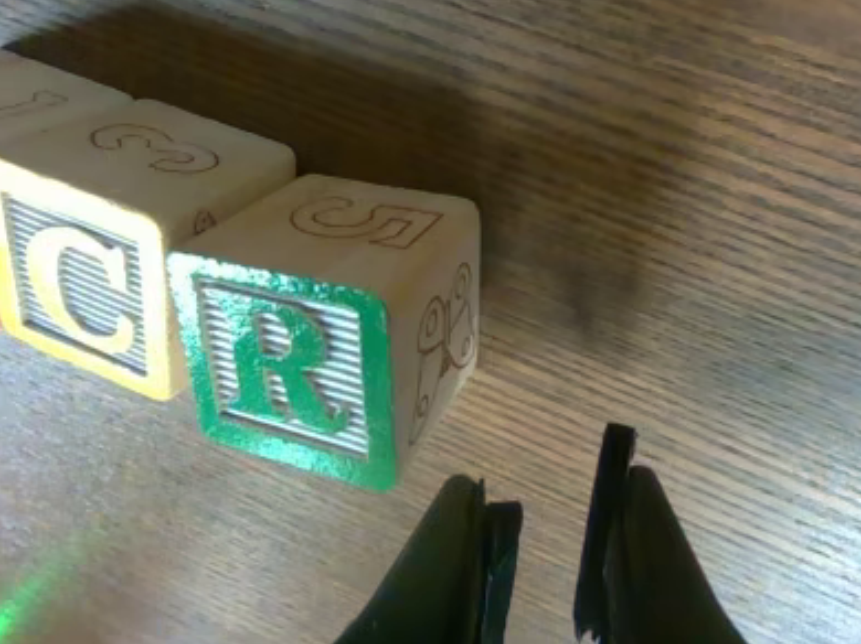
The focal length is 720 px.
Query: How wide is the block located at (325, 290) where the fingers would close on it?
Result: about 1.7 in
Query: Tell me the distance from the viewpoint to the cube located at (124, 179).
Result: about 3.6 in
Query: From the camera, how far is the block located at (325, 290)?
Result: about 3.2 in
